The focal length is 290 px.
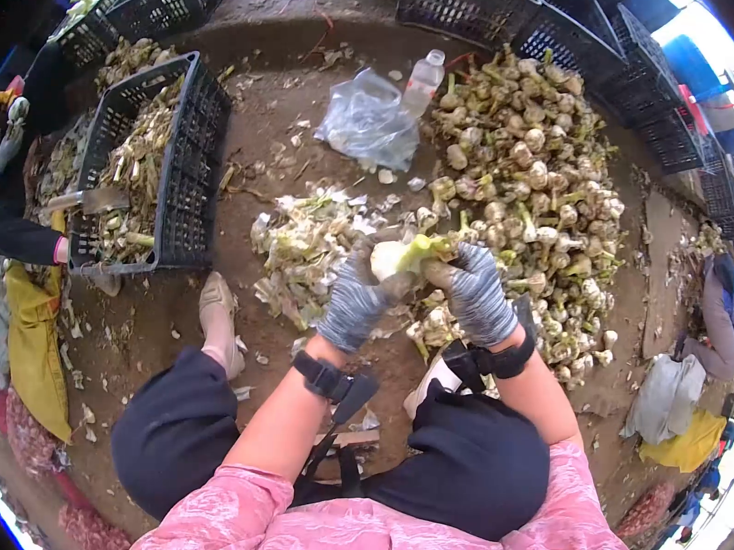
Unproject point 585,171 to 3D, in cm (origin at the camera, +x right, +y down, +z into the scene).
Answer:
(48.2, -24.1, 46.6)

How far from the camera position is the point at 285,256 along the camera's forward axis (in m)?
0.548

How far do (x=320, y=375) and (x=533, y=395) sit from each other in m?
0.237

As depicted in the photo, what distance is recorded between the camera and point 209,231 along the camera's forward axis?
0.553 metres

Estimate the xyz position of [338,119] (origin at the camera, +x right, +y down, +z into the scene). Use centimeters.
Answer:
(-6.4, -34.4, 56.4)

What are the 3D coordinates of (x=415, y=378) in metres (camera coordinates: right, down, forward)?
(0.110, 0.236, 0.617)

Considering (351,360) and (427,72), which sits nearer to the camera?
(427,72)

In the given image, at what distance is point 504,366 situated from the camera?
0.885 ft

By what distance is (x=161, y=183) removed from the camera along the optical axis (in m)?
0.354

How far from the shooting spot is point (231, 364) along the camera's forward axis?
509 millimetres

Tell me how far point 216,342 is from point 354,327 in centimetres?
34.1

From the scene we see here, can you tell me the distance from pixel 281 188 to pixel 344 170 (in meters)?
0.145

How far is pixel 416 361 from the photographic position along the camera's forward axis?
2.017 feet

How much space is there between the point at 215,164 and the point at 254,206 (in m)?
0.146

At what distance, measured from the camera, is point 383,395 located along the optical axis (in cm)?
60.2

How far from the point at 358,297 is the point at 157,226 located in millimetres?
343

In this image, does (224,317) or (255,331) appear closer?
(224,317)

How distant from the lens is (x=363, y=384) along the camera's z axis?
0.309 meters

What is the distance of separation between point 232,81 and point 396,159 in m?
0.499

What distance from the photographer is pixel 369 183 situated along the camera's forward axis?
24.09 inches
